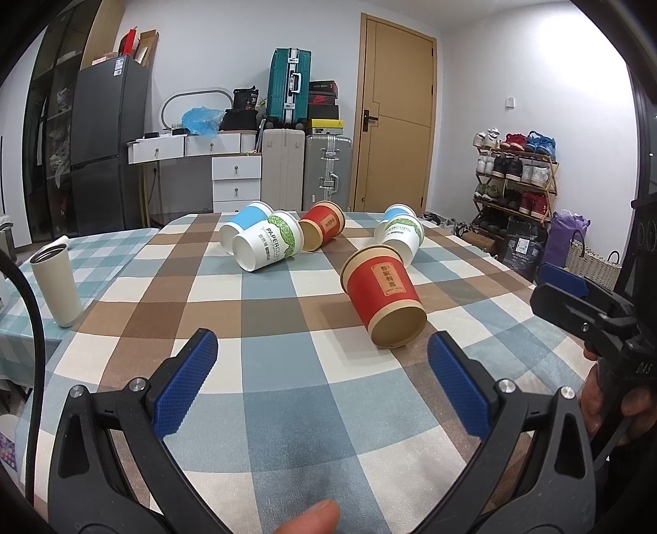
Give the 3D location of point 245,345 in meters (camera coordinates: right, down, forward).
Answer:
(-0.069, 0.078, 0.211)

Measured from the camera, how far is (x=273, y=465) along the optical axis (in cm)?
11.3

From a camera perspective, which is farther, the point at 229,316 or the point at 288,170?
the point at 288,170

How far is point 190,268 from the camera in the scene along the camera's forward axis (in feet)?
1.096

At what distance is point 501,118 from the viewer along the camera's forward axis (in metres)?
1.565

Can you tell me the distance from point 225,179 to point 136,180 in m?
0.821

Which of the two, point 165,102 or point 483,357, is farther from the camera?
point 165,102

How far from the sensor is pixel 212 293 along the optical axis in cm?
28.2

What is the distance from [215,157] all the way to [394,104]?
1.876 meters

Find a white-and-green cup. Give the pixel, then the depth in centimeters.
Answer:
(267, 247), 32.9 centimeters

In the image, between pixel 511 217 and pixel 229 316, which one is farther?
pixel 511 217

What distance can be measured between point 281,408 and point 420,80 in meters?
3.119

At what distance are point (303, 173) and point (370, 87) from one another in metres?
1.286

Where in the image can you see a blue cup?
(242, 226)

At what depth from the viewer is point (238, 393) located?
0.531 ft

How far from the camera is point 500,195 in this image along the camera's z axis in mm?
1600

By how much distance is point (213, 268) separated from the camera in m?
0.340

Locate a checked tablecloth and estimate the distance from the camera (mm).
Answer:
[288, 382], 178 mm

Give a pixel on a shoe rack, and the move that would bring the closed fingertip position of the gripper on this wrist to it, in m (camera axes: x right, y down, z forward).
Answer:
(513, 177), offset (1.363, -0.617, 1.219)

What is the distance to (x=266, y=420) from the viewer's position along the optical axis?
144mm

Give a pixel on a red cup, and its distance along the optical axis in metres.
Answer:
(382, 294), 0.210 metres

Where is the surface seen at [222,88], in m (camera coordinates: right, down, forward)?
(-0.846, -1.443, 1.660)

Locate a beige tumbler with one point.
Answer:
(56,284)
